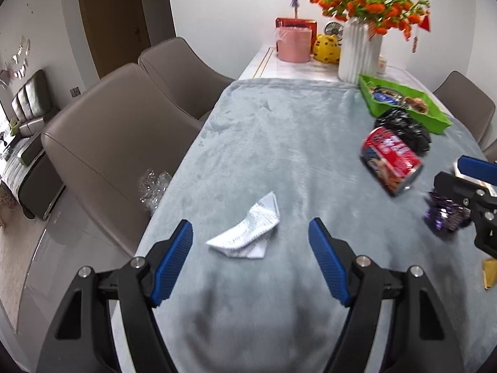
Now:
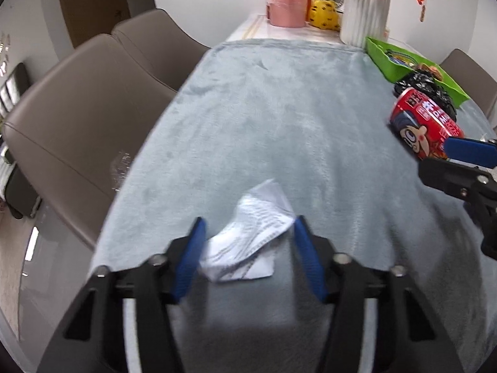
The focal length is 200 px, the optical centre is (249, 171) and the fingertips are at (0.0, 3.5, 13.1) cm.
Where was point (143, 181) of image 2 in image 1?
[180, 193]
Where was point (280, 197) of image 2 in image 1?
[275, 206]
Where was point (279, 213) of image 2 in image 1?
[271, 217]
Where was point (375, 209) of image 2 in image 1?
[336, 218]
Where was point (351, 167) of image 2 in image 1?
[323, 189]
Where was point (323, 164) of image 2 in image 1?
[303, 187]
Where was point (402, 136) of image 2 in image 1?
[369, 165]
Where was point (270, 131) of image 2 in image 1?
[269, 163]
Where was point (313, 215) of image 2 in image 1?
[292, 219]
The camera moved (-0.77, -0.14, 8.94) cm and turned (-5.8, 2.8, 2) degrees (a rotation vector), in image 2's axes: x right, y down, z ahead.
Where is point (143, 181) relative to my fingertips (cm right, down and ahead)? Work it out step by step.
Match in image 1: (180, 193)
Lens distortion: too large to triangulate
Depth by eye ~ 16.6 cm
Right of the camera ~ -9.8 cm
Down from the camera ~ 0.9 cm
Offset = (right, down, depth) - fingertips = (-9.8, 0.9, 16.6) - (0.0, 3.5, 13.1) = (-9.8, -2.6, 3.5) cm
Would the fingertips close on that exact spot? no
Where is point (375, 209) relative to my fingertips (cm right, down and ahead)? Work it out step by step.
Match in image 1: (336, 218)
Lens distortion: too large to triangulate
Depth by eye ~ 13.7 cm
Right of the camera ~ 10.2 cm
Down from the camera ~ 3.1 cm
Offset = (right, down, depth) - fingertips = (10.2, 3.1, 13.7) - (0.0, 3.5, 13.1) = (10.2, -0.4, 0.6) cm
Would the fingertips close on that exact spot? no
